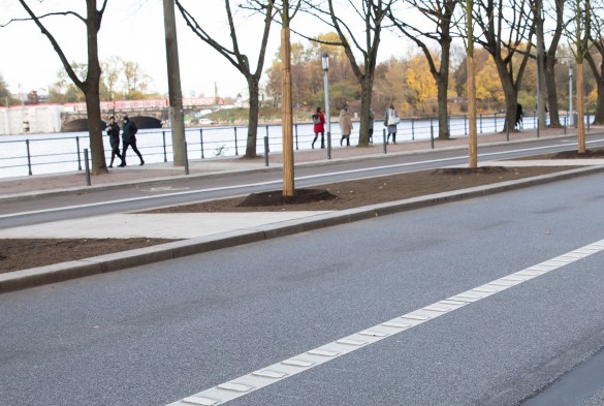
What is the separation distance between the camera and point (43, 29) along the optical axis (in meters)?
26.4

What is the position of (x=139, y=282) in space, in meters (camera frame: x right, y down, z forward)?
(-1.66, 0.82, 9.17)

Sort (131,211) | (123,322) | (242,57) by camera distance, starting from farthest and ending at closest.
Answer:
(242,57) → (131,211) → (123,322)

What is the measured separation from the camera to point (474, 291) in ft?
26.0

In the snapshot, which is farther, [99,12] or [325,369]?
[99,12]

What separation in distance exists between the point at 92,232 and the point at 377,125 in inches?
2406

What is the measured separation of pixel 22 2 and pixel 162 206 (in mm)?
11791

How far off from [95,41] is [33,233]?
605 inches

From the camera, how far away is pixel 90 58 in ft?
90.0

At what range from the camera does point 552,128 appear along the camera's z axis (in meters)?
51.4

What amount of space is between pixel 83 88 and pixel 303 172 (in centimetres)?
731

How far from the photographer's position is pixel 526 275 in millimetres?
8645

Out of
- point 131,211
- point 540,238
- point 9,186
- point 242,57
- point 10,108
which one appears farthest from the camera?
point 10,108

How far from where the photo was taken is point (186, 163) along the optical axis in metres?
27.4

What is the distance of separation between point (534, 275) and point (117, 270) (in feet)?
14.8

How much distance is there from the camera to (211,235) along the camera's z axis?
1192 centimetres

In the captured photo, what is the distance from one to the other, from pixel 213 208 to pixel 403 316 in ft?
29.4

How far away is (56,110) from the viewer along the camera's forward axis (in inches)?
2642

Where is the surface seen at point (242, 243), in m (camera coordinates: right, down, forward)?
(-0.78, 0.53, 11.72)

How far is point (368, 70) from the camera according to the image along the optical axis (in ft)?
132

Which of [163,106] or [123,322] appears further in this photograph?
[163,106]

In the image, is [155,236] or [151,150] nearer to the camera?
[155,236]

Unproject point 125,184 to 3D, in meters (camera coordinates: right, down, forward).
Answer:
(-4.80, -0.50, 24.47)
